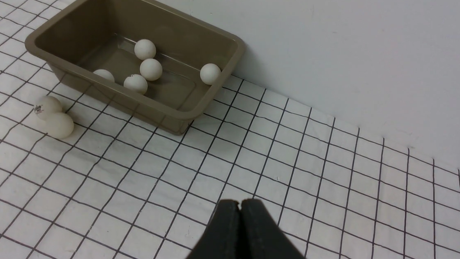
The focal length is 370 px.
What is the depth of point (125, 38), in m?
0.754
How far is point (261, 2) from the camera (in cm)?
61.0
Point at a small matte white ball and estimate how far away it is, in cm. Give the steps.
Position in the image: (151, 69)
Edge pixels: (143, 61), (159, 77)
Size in pixels = sqrt((159 - 143)^2 + (77 - 61)^2) = 23 px
Actual size: about 3.9 cm
Distance from the camera = focal length * actual size / size in pixels = 370 * 3.9 / 23 = 62.7 cm
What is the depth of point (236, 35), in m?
0.675
